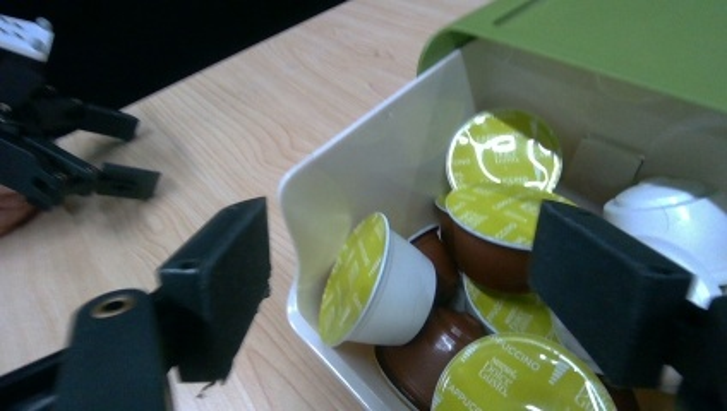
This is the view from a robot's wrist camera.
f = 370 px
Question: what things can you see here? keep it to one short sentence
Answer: there's a white box with a green lid holding brown and white coffee capsules, on a wooden table, with black gripper parts around it.

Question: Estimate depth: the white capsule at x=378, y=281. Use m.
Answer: 0.128

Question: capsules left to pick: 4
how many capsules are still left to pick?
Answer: there are 4 capsules left to pick.

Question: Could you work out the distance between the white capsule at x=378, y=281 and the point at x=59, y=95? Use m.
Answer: 0.331

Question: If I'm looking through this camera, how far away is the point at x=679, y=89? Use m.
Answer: 0.111

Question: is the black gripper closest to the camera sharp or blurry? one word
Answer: blurry

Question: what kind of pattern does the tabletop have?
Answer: light wood grain

